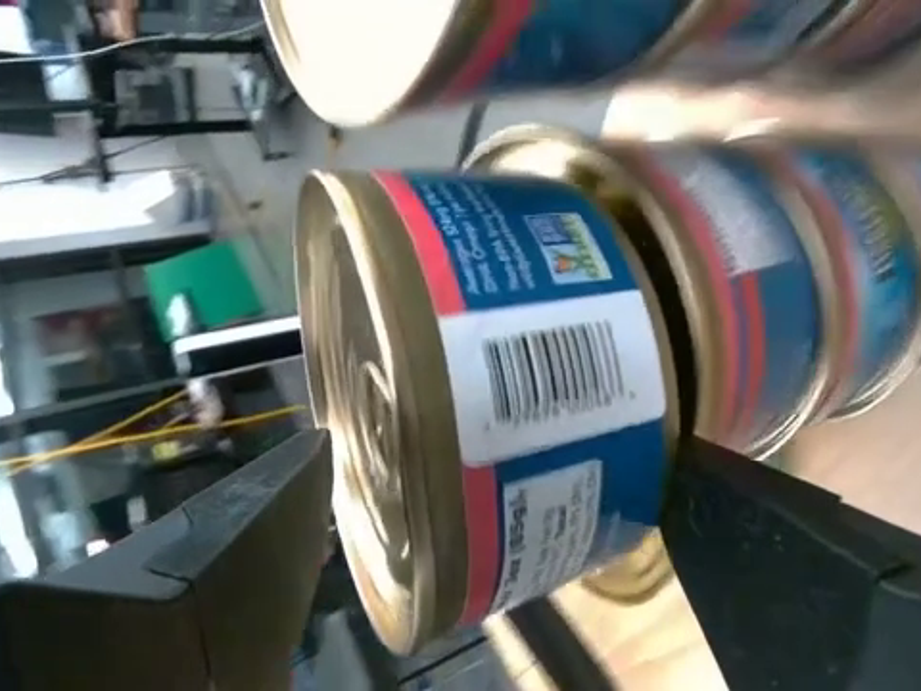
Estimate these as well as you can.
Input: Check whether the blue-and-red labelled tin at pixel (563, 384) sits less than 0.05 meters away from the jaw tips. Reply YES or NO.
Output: YES
